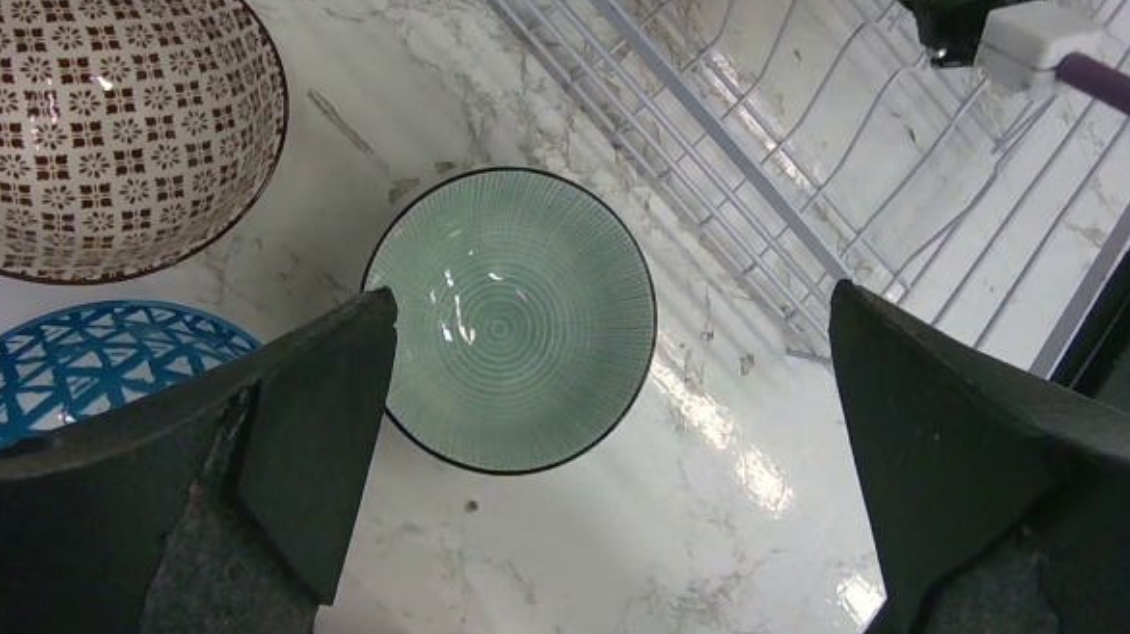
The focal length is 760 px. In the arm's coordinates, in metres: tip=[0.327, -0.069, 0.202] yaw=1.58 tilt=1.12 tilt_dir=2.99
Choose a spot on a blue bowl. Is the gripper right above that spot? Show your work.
Blue bowl: pixel (74, 363)
Where the gripper would land: (483, 342)
Gap right in the image ≈ -0.141 m
Gap up in the image ≈ -0.010 m
Image right, in the arm's axes = (cos(yaw), sin(yaw)) = (cos(1.58), sin(1.58)) = (-0.009, 1.000)
Image up, in the arm's axes = (-sin(yaw), cos(yaw)) = (-1.000, -0.009)
Move = gap right × image right + gap up × image up = -0.141 × (-0.009, 1.000) + (-0.010) × (-1.000, -0.009) = (0.011, -0.141) m
Goal = tip + move = (0.327, -0.069) + (0.011, -0.141) = (0.338, -0.210) m
Length of the move = √(0.011² + (-0.141)²) = 0.141 m
Lined up (within 0.02 m)? 0.141 ≥ 0.02, so no
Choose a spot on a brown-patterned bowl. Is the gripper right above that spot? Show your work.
Brown-patterned bowl: pixel (137, 81)
Where the gripper would land: (483, 342)
Gap right in the image ≈ -0.138 m
Gap up in the image ≈ 0.097 m
Image right, in the arm's axes = (cos(yaw), sin(yaw)) = (cos(1.58), sin(1.58)) = (-0.009, 1.000)
Image up, in the arm's axes = (-sin(yaw), cos(yaw)) = (-1.000, -0.009)
Move = gap right × image right + gap up × image up = -0.138 × (-0.009, 1.000) + 0.097 × (-1.000, -0.009) = (-0.096, -0.139) m
Goal = tip + move = (0.327, -0.069) + (-0.096, -0.139) = (0.231, -0.208) m
Length of the move = √((-0.096)² + (-0.139)²) = 0.169 m
Lined up (within 0.02 m)? 0.169 ≥ 0.02, so no
